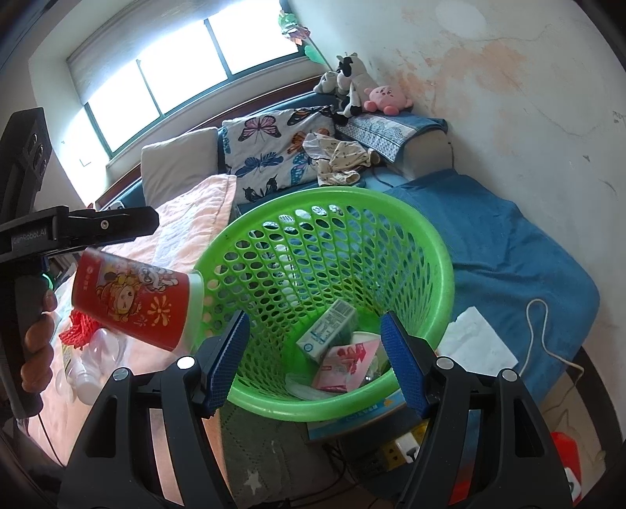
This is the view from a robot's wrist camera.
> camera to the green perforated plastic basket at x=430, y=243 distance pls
Looks like 21.1 cm.
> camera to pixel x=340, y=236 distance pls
Looks like 34.4 cm.
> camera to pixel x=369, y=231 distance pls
Looks like 30.9 cm.
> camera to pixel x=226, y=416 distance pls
Looks like 16.4 cm.
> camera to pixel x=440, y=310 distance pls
Looks like 16.1 cm.
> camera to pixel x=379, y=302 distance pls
Looks like 37.7 cm.
